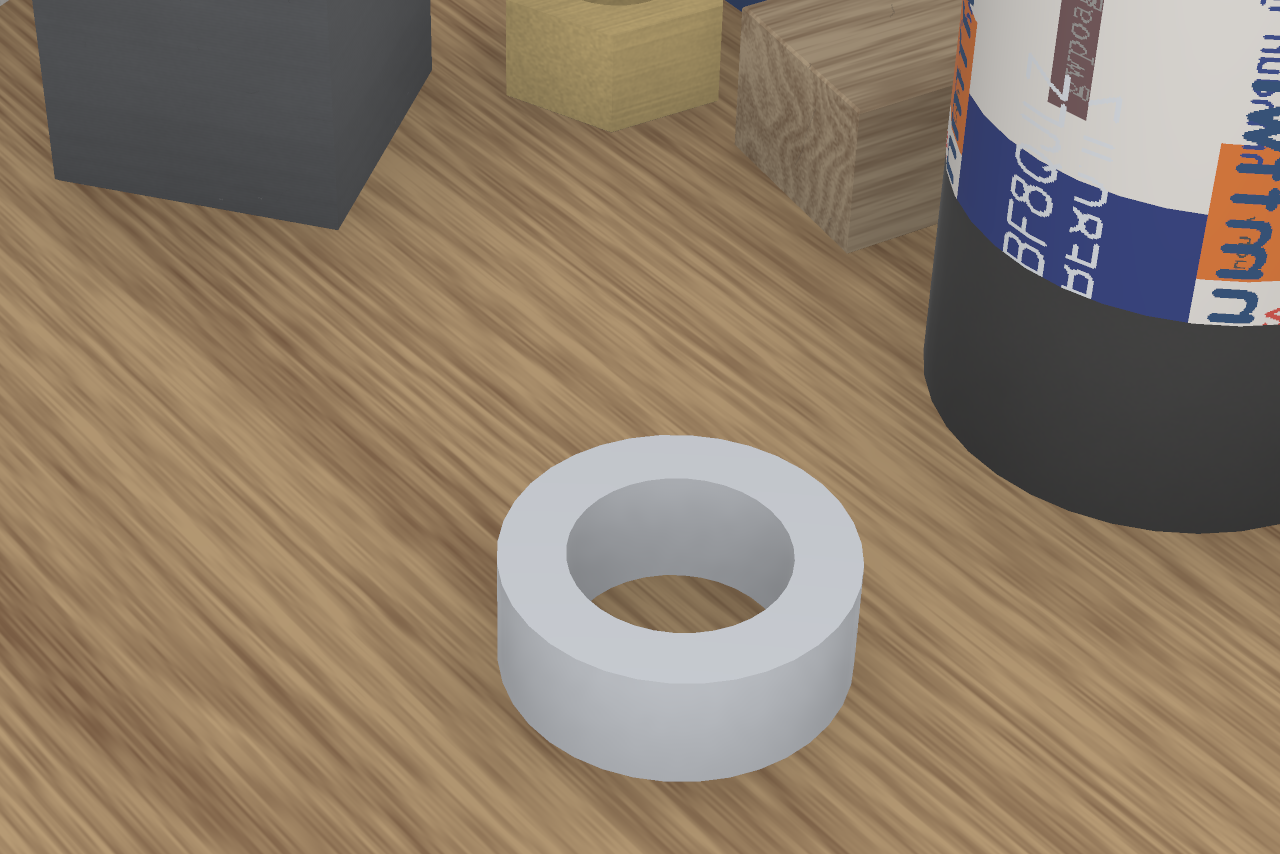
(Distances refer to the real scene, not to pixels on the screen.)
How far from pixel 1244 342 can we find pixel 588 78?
0.14m

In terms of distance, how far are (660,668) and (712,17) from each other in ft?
0.54

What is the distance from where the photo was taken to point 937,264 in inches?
17.82

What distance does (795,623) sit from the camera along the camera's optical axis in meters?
0.40

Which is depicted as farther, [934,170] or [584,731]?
[934,170]

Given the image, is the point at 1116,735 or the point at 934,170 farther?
the point at 934,170

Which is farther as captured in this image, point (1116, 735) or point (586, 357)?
point (586, 357)

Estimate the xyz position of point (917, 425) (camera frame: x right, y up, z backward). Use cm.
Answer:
(4.4, 0.0, -45.8)

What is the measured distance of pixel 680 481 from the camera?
41.8cm

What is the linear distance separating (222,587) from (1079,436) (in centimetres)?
12.9

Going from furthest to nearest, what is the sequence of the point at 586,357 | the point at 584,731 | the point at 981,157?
the point at 586,357 > the point at 981,157 > the point at 584,731

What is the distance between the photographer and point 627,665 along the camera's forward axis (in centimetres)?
38.8

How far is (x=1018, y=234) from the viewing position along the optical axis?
16.60 inches

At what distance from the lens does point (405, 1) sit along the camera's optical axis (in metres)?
0.51

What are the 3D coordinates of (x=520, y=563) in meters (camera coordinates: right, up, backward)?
(-0.017, -0.019, -0.403)

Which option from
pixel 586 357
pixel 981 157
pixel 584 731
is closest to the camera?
pixel 584 731

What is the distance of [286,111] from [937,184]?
0.362 ft

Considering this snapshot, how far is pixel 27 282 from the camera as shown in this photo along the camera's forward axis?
48.0 centimetres

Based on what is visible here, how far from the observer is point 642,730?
0.39 meters

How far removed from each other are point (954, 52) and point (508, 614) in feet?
0.47

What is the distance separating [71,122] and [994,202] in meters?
0.17

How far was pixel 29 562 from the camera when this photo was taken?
428 millimetres

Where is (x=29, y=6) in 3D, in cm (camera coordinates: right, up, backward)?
(-11.5, 7.9, -54.5)
